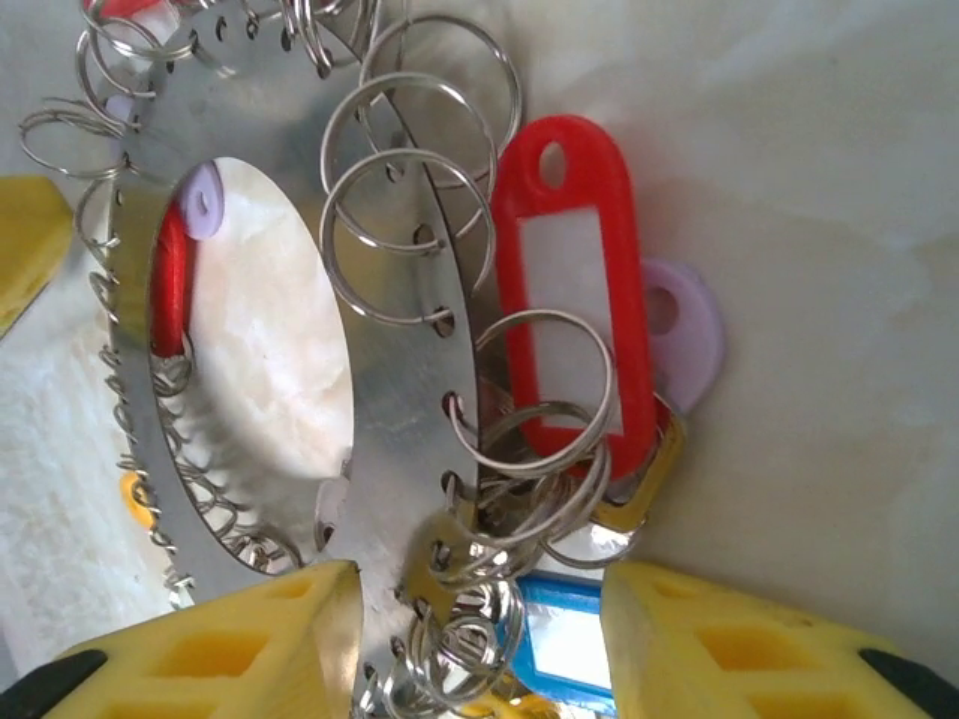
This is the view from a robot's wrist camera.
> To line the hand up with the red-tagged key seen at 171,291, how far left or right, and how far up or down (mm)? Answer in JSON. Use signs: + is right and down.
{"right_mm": -81, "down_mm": -23}
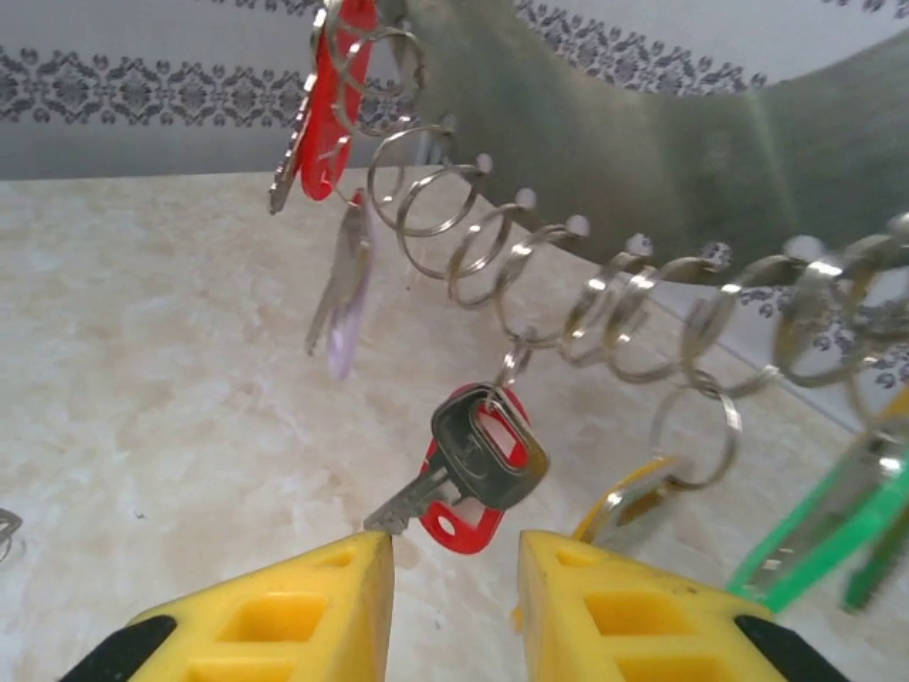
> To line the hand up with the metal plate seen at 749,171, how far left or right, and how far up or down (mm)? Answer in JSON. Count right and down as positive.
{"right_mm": 41, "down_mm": -61}
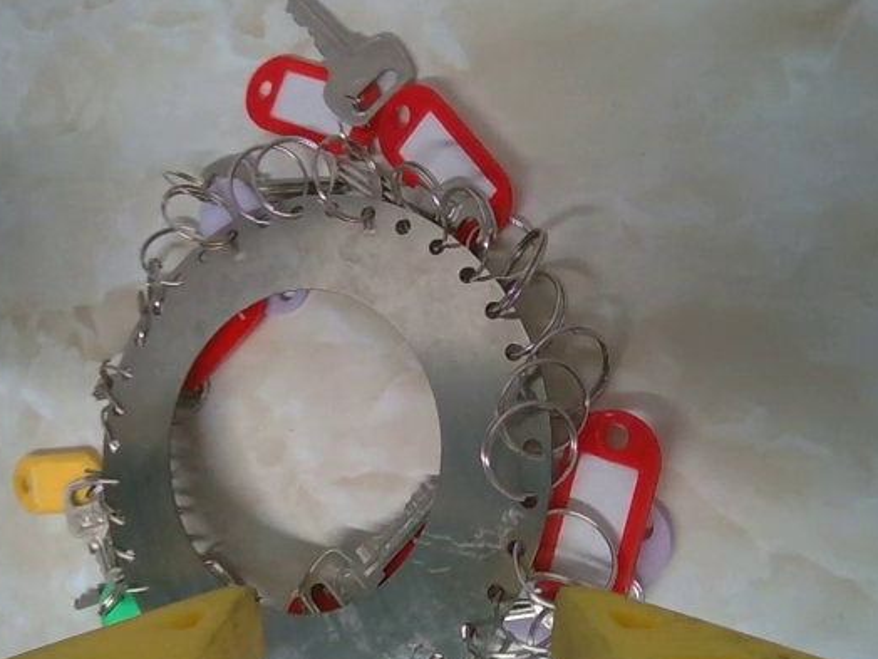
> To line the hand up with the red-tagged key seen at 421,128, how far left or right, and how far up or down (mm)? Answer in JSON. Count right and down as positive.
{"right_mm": 4, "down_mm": -54}
